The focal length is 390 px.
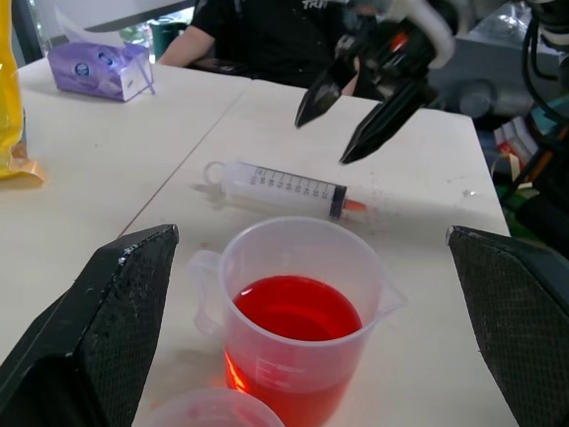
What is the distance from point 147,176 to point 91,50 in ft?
0.821

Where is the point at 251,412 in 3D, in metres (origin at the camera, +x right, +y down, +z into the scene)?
(-0.015, 0.088, 0.171)

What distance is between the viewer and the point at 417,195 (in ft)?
1.491

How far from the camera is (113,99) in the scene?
0.559 meters

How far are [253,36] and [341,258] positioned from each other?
90.8 cm

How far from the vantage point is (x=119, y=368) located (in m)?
0.067

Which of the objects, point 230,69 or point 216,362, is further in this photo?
point 230,69

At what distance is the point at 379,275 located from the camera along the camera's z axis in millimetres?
224

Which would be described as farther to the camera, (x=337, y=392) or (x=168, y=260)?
(x=337, y=392)

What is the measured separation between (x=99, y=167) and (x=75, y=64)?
0.693ft

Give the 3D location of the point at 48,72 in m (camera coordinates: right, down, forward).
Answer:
(-0.379, -0.227, 0.606)

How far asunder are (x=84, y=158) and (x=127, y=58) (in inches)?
8.03

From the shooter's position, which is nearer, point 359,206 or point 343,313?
point 343,313

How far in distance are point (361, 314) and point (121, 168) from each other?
0.322 meters

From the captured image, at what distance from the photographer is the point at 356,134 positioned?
273 millimetres

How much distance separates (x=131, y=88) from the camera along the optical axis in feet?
1.847

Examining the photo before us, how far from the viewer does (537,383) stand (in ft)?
0.226

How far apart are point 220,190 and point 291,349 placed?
0.870 feet

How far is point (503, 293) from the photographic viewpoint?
0.257ft

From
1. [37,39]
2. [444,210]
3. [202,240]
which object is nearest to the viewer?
[202,240]

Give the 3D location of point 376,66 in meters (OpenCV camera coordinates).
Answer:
(0.065, -0.104, 0.275)

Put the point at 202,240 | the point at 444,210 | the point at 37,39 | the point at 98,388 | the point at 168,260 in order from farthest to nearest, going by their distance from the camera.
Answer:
the point at 37,39, the point at 444,210, the point at 202,240, the point at 168,260, the point at 98,388

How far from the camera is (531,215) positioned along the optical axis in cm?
96.7
